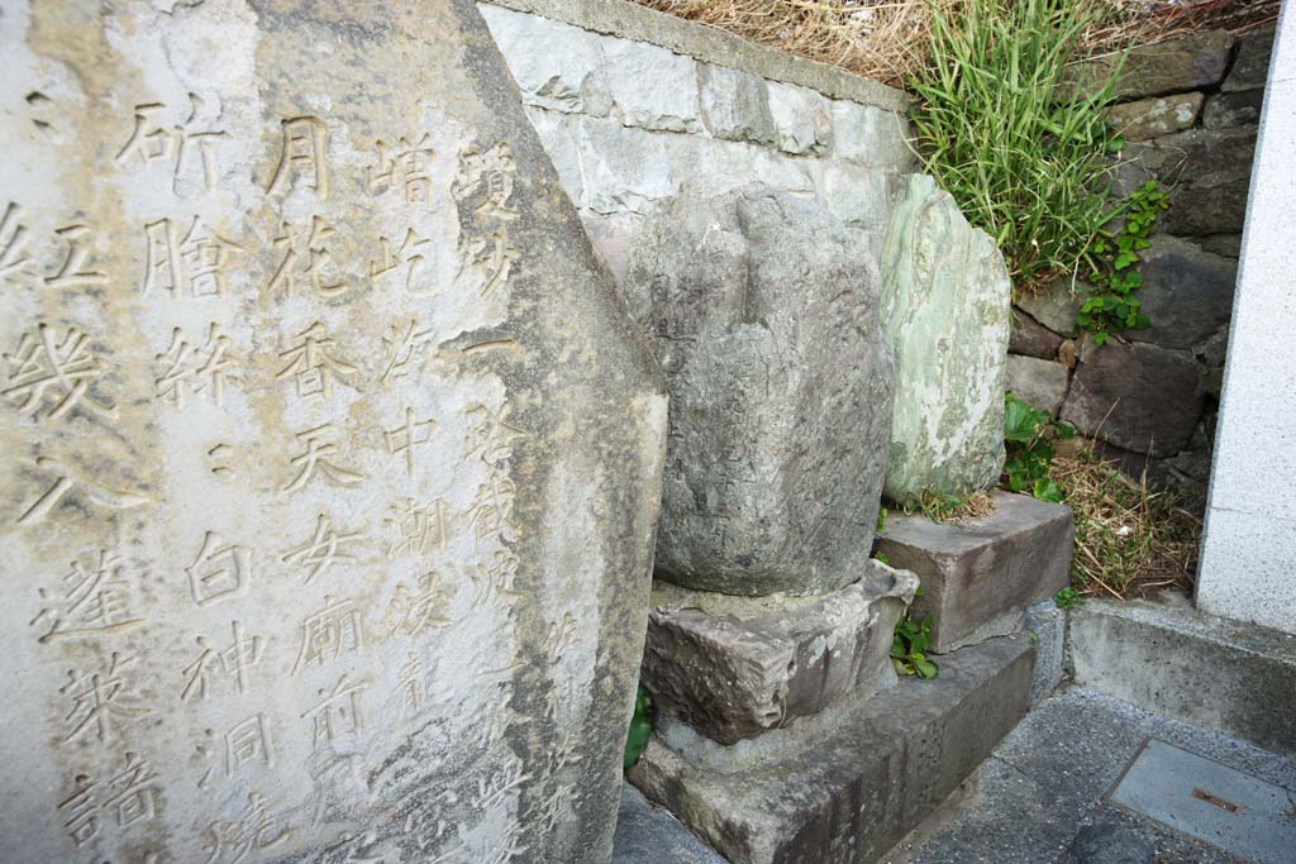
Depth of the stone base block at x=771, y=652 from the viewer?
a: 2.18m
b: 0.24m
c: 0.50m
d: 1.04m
a
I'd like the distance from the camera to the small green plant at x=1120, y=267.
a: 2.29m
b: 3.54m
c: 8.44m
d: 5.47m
b
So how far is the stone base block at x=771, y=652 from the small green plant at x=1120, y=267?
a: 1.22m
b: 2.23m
b
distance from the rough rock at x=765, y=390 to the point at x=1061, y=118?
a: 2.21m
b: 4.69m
a
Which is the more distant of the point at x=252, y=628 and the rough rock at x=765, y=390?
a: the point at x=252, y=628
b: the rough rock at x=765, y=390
b
